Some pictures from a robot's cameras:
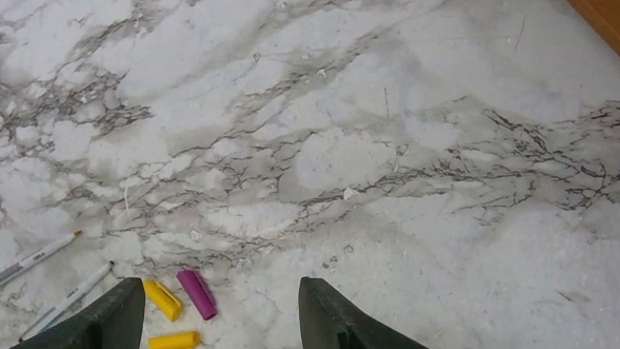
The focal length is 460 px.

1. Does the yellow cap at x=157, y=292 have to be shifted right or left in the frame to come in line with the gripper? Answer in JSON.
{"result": "right"}
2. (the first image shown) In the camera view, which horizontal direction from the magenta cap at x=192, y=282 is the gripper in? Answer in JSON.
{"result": "right"}
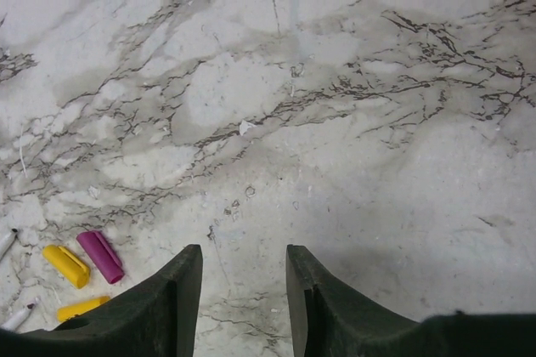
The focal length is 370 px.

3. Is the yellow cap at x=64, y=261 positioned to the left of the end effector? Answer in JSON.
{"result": true}
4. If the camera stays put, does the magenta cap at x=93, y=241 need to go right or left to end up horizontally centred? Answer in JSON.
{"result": "right"}
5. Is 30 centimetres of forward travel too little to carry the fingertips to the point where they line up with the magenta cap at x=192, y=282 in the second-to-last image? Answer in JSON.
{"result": false}
